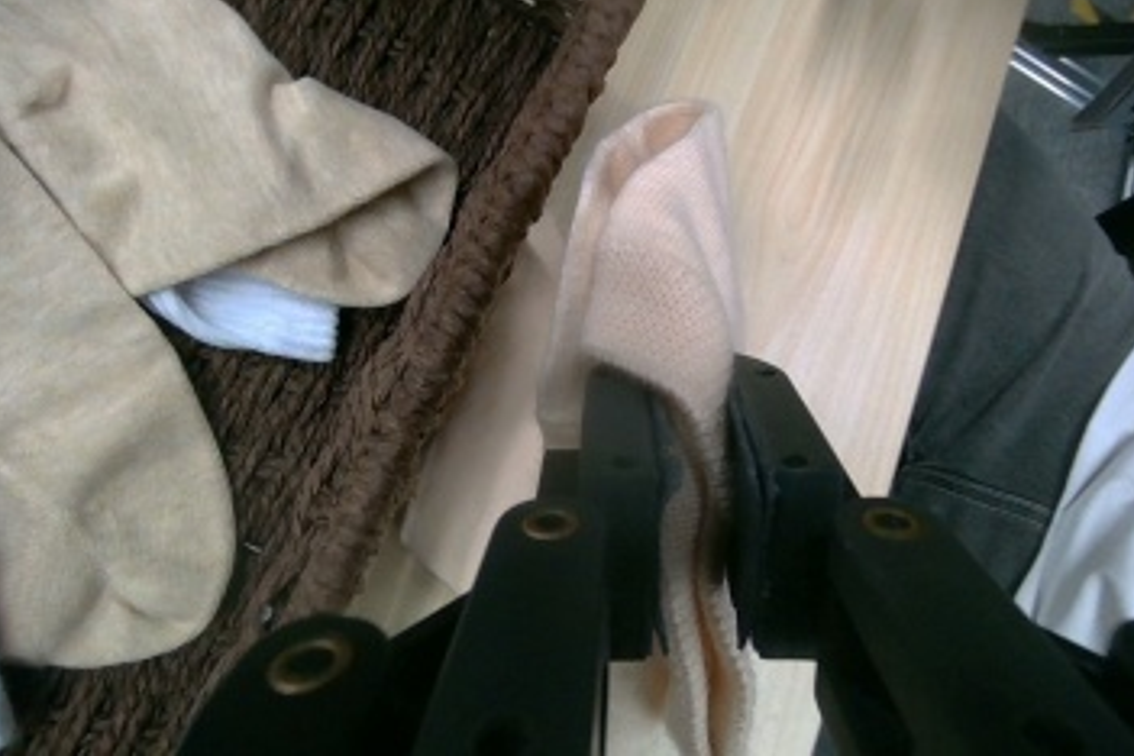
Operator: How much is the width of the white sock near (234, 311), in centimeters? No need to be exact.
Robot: It measures about 2 cm.
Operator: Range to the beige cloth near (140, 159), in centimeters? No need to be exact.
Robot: The camera is 18 cm from the beige cloth near (140, 159).
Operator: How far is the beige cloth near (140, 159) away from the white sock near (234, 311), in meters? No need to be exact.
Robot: About 0.04 m, straight-line.
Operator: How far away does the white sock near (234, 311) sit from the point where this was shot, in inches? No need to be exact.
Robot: I'd estimate 7 in.
